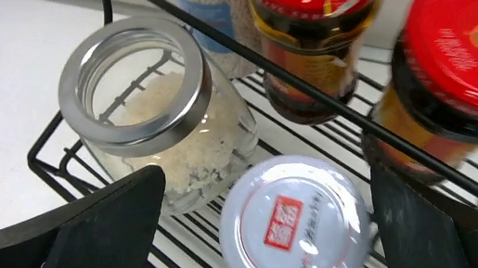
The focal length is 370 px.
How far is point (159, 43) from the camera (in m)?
0.177
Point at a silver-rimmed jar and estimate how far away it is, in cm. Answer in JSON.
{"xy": [148, 123], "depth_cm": 15.9}
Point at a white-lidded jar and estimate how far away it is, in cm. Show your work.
Pixel: (294, 235)
Opposite edges: (221, 224), (369, 239)
Size in the image = sqrt((369 - 221)^2 + (239 - 224)^2) = 149 px
True size: about 5.9 cm
Depth = focal length * true size / size in the image = 370 * 5.9 / 149 = 14.7 cm
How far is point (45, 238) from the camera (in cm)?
7.6
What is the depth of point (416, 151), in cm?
14.8
